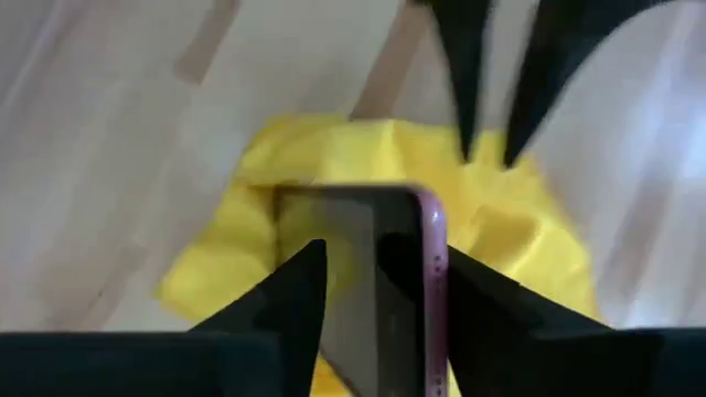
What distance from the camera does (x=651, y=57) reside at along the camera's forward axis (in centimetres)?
25.5

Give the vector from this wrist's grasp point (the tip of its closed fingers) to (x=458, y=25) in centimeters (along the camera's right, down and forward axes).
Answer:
(2.5, -7.7, 1.2)

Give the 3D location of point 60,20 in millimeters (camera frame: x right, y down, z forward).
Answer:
(-173, -106, 211)

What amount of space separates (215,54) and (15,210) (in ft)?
0.480

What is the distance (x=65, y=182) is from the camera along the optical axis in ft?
0.686

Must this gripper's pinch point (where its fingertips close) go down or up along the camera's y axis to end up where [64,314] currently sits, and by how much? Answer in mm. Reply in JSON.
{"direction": "down", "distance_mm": 49}

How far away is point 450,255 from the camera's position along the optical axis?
0.095 metres

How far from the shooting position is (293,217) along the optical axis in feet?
0.577

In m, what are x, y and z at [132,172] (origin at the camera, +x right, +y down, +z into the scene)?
(-0.131, -0.016, 0.213)

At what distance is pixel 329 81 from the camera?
228mm

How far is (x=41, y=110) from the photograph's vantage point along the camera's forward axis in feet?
0.684

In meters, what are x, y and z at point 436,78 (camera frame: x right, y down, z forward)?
(0.055, -0.079, 0.236)

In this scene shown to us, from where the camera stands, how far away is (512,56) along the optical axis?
0.243 meters

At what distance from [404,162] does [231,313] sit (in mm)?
164

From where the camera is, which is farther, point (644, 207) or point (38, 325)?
point (644, 207)

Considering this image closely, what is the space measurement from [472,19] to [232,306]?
0.378ft

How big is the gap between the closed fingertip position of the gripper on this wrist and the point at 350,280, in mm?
13

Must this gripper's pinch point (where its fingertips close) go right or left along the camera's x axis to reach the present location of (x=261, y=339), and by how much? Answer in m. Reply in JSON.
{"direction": "left", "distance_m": 0.023}

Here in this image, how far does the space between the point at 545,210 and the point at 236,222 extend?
0.190 m

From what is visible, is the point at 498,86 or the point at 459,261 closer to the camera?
the point at 459,261

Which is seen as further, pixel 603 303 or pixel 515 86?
pixel 603 303

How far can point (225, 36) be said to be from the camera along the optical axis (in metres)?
0.222

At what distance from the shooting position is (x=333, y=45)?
229mm

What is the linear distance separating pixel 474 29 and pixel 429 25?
12.8 cm

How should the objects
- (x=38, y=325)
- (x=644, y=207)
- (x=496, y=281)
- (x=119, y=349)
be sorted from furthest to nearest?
(x=644, y=207), (x=38, y=325), (x=496, y=281), (x=119, y=349)

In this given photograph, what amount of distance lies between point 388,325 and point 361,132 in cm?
13.7

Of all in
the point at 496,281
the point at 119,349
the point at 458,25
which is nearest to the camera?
the point at 119,349
